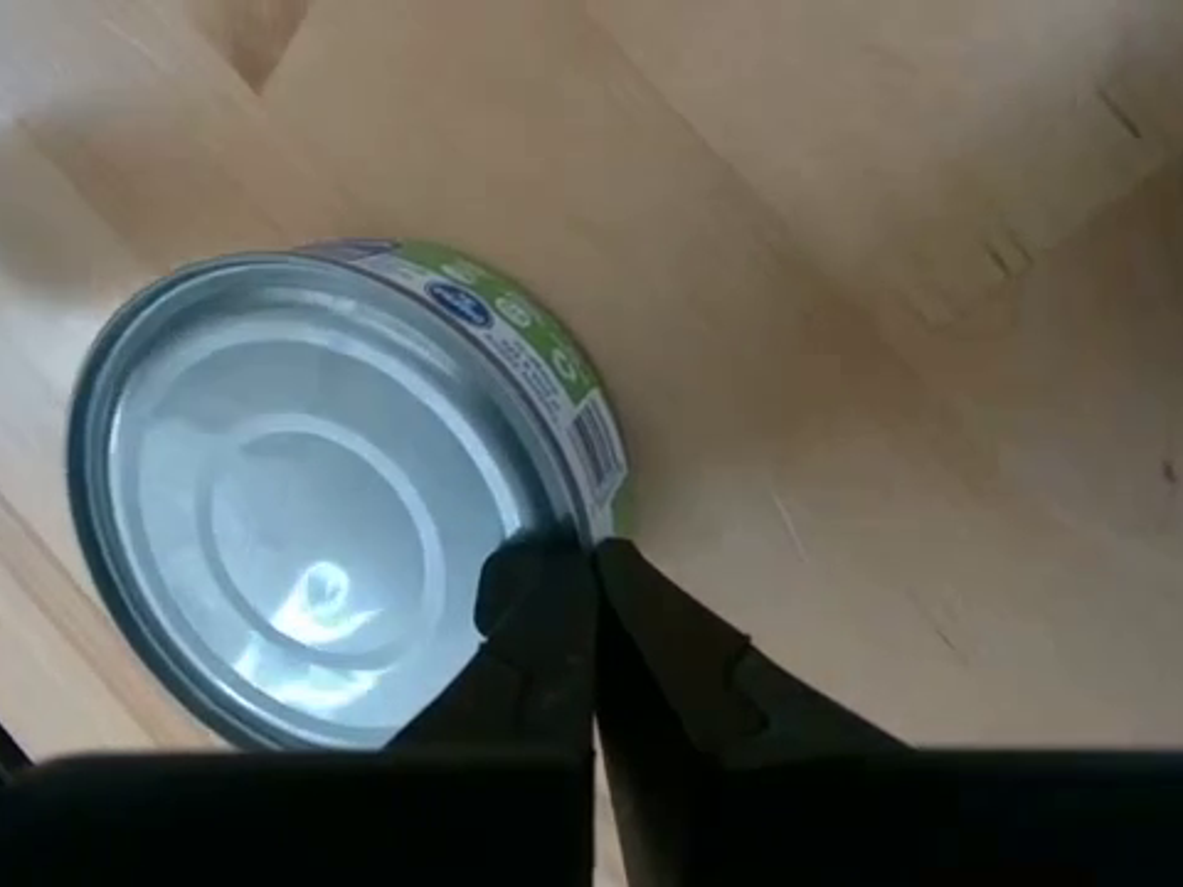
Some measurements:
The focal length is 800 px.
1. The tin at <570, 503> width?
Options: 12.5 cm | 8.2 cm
8.2 cm
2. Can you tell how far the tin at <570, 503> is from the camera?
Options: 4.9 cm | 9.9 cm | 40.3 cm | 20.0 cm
9.9 cm
